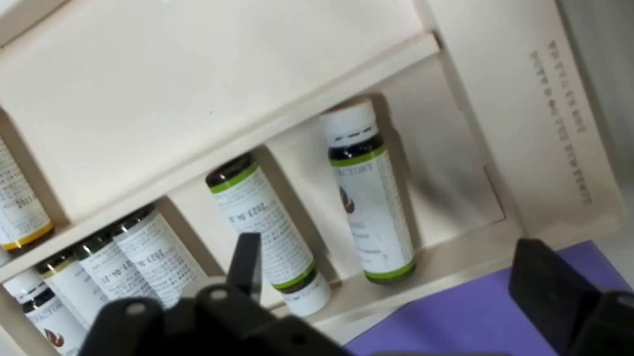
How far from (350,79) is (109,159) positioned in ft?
0.394

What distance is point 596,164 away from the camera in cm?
17.1

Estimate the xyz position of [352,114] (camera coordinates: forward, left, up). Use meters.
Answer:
(0.188, -0.014, 0.025)

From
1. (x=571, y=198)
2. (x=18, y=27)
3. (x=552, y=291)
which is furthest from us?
(x=18, y=27)

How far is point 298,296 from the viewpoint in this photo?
0.209 metres

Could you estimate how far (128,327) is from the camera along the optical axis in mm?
98

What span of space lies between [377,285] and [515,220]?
0.066 meters

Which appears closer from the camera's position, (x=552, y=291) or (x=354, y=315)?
(x=552, y=291)

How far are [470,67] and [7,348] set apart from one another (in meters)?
0.303

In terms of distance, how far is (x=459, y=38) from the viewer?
161 mm

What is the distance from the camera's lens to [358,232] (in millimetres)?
200

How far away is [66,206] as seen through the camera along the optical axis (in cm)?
23.1

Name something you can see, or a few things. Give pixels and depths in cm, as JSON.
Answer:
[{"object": "green-banded bottle", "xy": [372, 203], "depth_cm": 19.2}]

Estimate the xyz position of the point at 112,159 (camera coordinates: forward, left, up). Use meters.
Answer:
(0.219, 0.097, 0.009)

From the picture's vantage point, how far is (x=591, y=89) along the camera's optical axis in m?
0.191

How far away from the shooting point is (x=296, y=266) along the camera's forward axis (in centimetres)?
20.4

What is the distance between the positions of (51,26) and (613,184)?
0.233 meters

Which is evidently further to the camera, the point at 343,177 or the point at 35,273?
the point at 35,273
